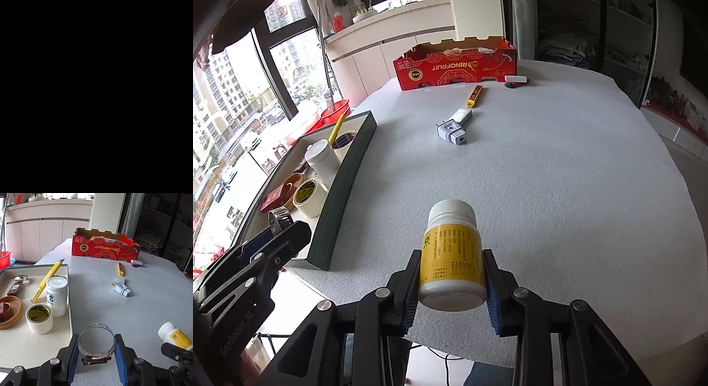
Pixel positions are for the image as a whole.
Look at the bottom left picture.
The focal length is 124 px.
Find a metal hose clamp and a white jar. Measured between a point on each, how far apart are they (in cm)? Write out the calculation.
Metal hose clamp: pixel (96, 343), depth ≈ 21.0 cm
White jar: pixel (56, 295), depth ≈ 19.6 cm
Gap in the image plane ≈ 10.6 cm
Depth gap = 21.0 − 19.6 = 1.4 cm
Distance = √(gap in the image plane² + depth gap²) = √(10.6² + 1.4²) = 10.7 cm
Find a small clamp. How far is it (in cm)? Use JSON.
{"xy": [21, 278], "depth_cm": 27.6}
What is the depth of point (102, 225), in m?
0.95
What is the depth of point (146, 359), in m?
0.20
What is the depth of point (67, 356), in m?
0.08
